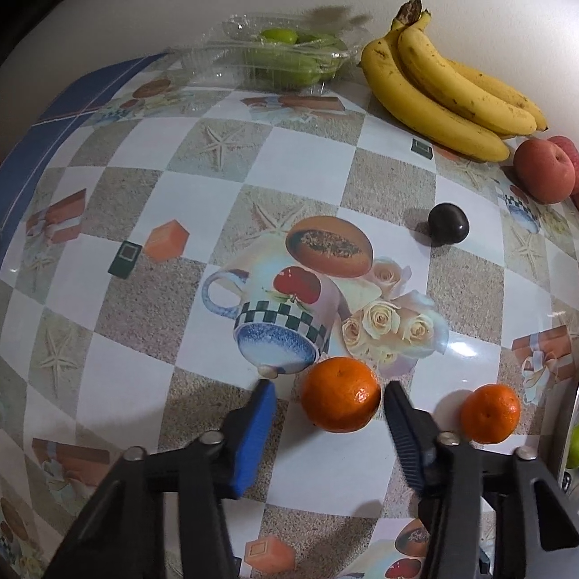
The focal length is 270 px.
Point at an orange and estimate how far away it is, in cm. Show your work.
Location: (340, 399)
Edges: (306, 377), (375, 412)
Apparent span = sqrt((375 - 306)^2 + (412 - 377)^2) = 77 px
Real span ≈ 3.5 cm
Depth = focal length * real span / apparent span = 270 * 3.5 / 77 = 12.3 cm
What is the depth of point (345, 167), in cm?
17.8
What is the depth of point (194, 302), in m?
0.143
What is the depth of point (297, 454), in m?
0.133
